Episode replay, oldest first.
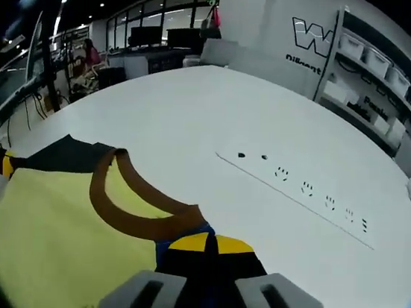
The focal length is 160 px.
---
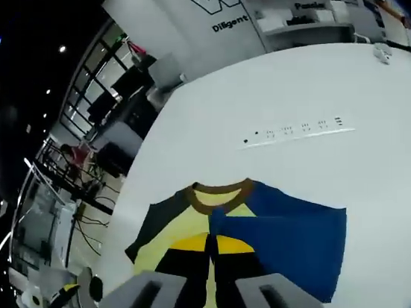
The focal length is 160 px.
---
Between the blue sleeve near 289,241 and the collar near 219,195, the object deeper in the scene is the collar.
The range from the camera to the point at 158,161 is 508 millimetres.
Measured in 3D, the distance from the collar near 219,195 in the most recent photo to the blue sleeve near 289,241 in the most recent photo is 166 millimetres.
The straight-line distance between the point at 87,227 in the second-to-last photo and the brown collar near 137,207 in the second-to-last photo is 57 millimetres.
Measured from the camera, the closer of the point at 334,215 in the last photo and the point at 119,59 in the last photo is the point at 334,215 in the last photo.
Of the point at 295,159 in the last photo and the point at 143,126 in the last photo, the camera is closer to the point at 295,159 in the last photo.
